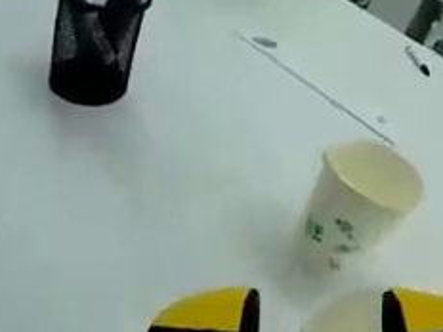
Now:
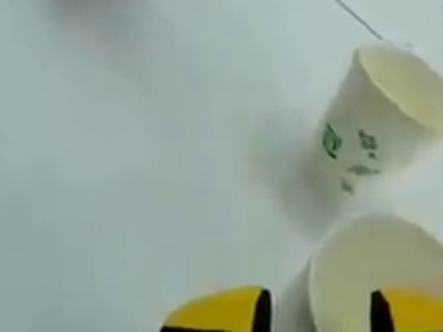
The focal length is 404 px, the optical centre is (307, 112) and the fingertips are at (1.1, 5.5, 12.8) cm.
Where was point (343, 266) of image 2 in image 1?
out of view
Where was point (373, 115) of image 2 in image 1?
[345, 205]
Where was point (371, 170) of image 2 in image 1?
[352, 248]
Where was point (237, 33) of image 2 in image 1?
[220, 135]
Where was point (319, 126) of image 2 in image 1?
[301, 219]
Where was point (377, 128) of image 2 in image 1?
[350, 215]
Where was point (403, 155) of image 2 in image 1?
[375, 233]
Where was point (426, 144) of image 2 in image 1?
[394, 220]
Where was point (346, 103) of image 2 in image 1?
[322, 199]
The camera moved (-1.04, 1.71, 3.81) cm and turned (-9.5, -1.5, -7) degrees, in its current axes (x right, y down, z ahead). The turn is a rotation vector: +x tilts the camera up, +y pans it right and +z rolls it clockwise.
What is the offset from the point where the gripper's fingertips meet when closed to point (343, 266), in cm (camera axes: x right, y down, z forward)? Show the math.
In image 1: out of view, so can't triangulate
Depth ≈ 11.6 cm
Right of the camera ≈ 1.1 cm
Down from the camera ≈ 4.7 cm
Offset = (right, down, depth) - fingertips = (1.1, 4.7, 11.6) - (1.1, 5.5, 12.8) = (0.0, -0.8, -1.2) cm
Would closing now pinch that exact spot? yes
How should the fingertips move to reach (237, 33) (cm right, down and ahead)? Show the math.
In image 1: (220, 135)
Lens distortion: too large to triangulate
Depth ≈ 33.4 cm
Right of the camera ≈ -5.9 cm
Down from the camera ≈ -6.7 cm
Offset = (right, down, depth) - fingertips = (-5.9, -6.7, 33.4) - (1.1, 5.5, 12.8) = (-7.0, -12.2, 20.6) cm
Would closing now pinch that exact spot? no
